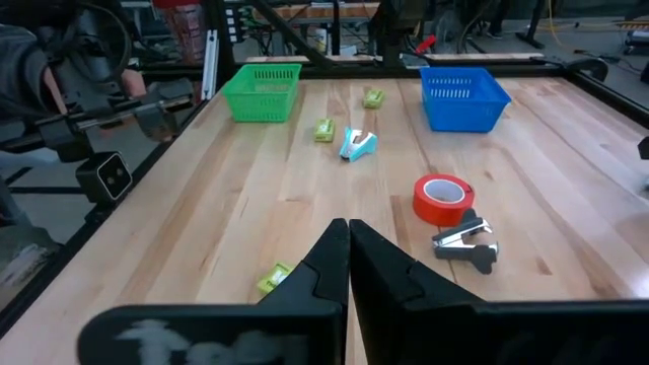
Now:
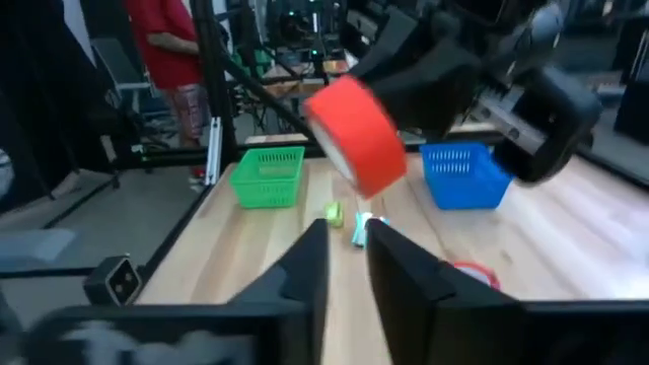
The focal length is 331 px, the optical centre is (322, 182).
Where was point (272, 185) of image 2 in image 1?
[264, 98]
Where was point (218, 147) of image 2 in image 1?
[214, 61]
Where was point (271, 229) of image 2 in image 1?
[261, 141]
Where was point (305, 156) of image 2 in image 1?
[303, 75]
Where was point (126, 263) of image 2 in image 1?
[117, 158]
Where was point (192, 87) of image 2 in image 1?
[192, 8]
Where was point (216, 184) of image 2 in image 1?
[211, 99]
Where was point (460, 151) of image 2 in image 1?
[462, 76]
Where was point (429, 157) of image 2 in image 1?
[429, 80]
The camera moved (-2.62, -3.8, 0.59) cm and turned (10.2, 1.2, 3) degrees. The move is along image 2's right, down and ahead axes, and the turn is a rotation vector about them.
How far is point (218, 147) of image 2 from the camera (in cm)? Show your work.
Same point in image 1: (214, 61)
Lens distortion: small
Corrected for the turn = (214, 61) rotated by (-10.2, -1.2, -3) degrees = (207, 129)
Parallax in y = 129 - 147 = -18 px
Pixels from centre = 129 - 182 = -53 px
Depth = (focal length · move down - pixels from centre · move ahead) / parallax = (331 · (-3.8) - (-53) · 0.59) / (-18) = (-1257.8 - (-31.27)) / (-18) = -1226.53 / (-18) = 68.1 cm
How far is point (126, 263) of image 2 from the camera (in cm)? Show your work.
Same point in image 1: (117, 158)
Lens distortion: small
Corrected for the turn = (117, 158) rotated by (-10.2, -1.2, -3) degrees = (107, 228)
Parallax in y = 228 - 263 = -35 px
Pixels from centre = 228 - 182 = 46 px
Depth = (focal length · move down - pixels from centre · move ahead) / parallax = (331 · (-3.8) - 46 · 0.59) / (-35) = (-1257.8 - 27.14) / (-35) = -1284.94 / (-35) = 36.7 cm
